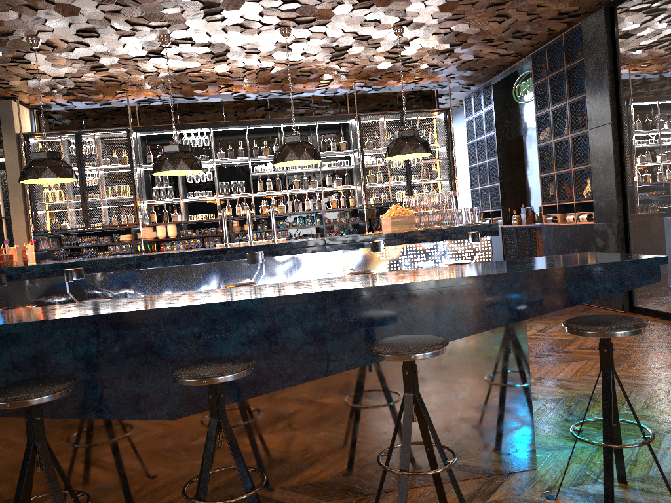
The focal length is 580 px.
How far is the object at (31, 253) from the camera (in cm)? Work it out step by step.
Opposite edges: (30, 239), (33, 265)
Physical size ~ 28.2 cm
Size in pixels = sqrt((33 - 30)**2 + (265 - 239)**2) = 26 px
Distance = focal length * physical size / size in pixels = 580 * 28.2 / 26 = 629.1 cm
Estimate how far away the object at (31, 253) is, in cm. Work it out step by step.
Opposite edges: (30, 239), (33, 265)
Physical size ~ 27.6 cm
Size in pixels = sqrt((33 - 30)**2 + (265 - 239)**2) = 26 px
Distance = focal length * physical size / size in pixels = 580 * 27.6 / 26 = 615.7 cm
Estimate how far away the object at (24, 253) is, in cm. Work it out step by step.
Opposite edges: (24, 243), (26, 265)
Physical size ~ 24.7 cm
Size in pixels = sqrt((26 - 24)**2 + (265 - 243)**2) = 22 px
Distance = focal length * physical size / size in pixels = 580 * 24.7 / 22 = 651.2 cm
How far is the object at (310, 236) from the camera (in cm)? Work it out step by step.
Opposite edges: (298, 236), (322, 235)
Physical size ~ 39.6 cm
Size in pixels = sqrt((322 - 298)**2 + (236 - 235)**2) = 24 px
Distance = focal length * physical size / size in pixels = 580 * 39.6 / 24 = 957.0 cm
